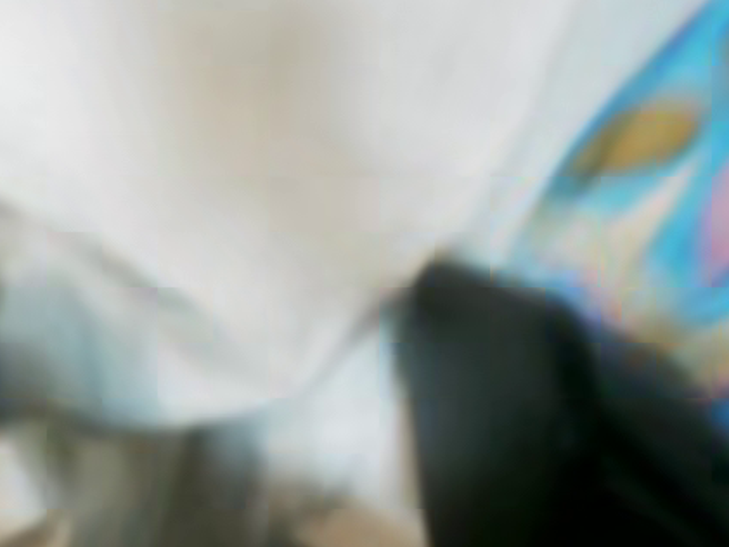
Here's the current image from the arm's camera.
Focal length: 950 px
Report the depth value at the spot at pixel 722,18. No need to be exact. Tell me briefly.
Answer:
It's about 134 mm away.
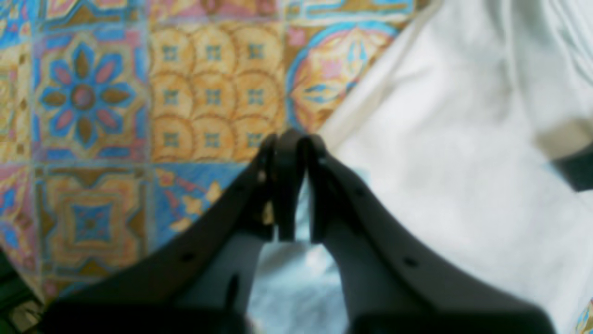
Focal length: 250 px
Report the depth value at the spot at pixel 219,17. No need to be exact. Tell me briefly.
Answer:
It's about 155 mm away.
